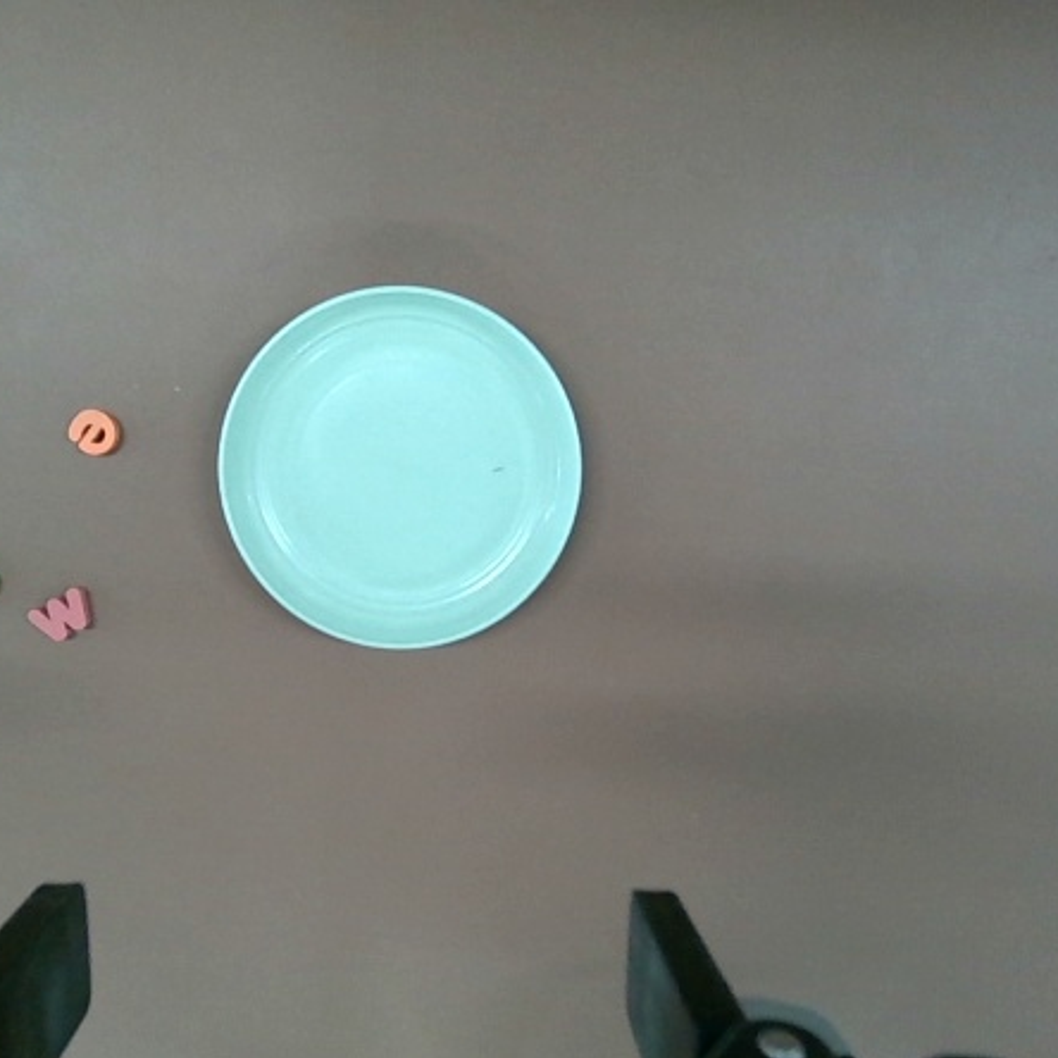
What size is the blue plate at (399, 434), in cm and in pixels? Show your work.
Physical size ≈ 19.7 cm
Edges: (220, 467), (580, 467)
Size in pixels = 580 − 220 = 360 px
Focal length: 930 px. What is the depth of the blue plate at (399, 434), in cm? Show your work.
Distance = focal length × physical size ÷ size in pixels = 930 × 19.7 ÷ 360 = 50.9 cm
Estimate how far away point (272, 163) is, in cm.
49.4
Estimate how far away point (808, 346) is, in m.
0.511
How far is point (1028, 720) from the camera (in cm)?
55.7
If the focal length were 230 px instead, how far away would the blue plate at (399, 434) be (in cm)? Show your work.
Distance = focal length × physical size ÷ size in pixels = 230 × 19.7 ÷ 360 = 12.6 cm
